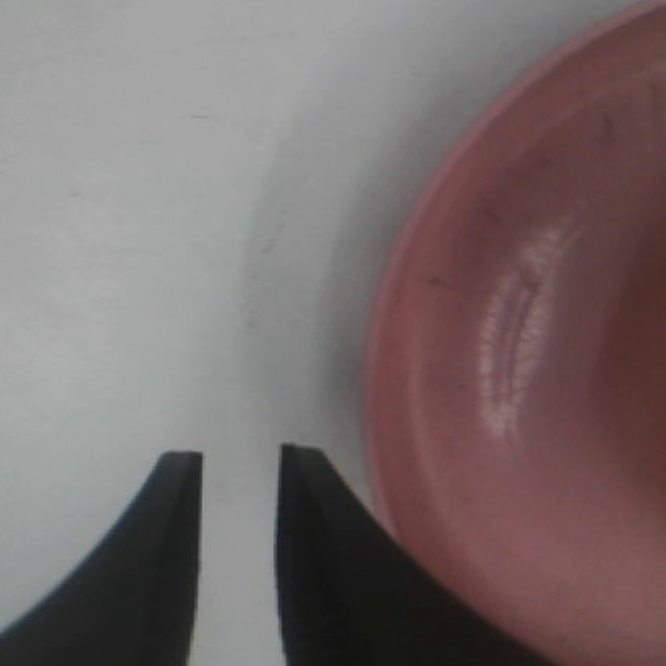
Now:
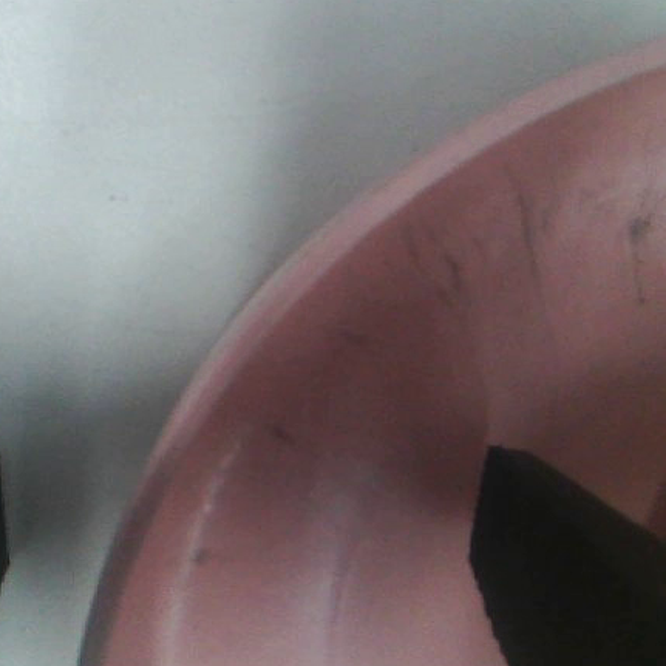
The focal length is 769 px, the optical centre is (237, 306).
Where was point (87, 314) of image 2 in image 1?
[381, 144]
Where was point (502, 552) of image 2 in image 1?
on the gripper
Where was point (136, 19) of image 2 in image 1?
out of view
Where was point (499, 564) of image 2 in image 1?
on the gripper
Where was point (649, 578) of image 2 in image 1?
on the gripper
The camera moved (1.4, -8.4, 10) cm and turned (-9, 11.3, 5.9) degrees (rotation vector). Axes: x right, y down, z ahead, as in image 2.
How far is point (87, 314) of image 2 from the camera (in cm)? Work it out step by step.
Match in image 1: (381, 144)
Lens distortion: small
Corrected for the turn = (381, 144) rotated by (9, -11.3, -5.9) degrees = (207, 9)
Disparity in y = 9 - 314 = -305 px
Pixels from centre = 9 - 306 = -297 px
Depth = (focal length * move down - pixels from centre * move ahead) / disparity = (769 * (-8.4) - (-297) * 10) / (-305) = (-6459.6 - (-2970)) / (-305) = -3489.6 / (-305) = 11.4 cm
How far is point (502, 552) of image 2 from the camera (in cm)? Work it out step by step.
Match in image 1: it moves with the camera, so can't triangulate
Depth ~ 11.0 cm
